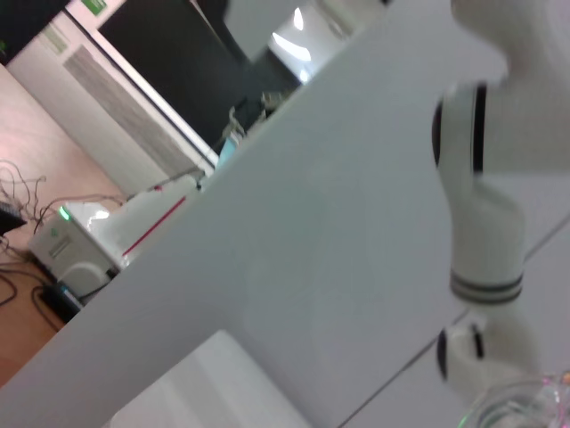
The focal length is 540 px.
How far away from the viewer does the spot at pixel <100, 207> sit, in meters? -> 1.476 m or so.
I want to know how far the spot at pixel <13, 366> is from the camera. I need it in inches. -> Estimated at 39.7 in.
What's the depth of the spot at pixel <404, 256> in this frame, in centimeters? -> 66.8 cm from the camera.
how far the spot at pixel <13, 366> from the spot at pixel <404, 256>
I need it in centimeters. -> Around 77.1 cm.
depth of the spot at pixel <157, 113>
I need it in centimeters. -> That's 286.3 cm.
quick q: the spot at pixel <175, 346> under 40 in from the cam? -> Yes
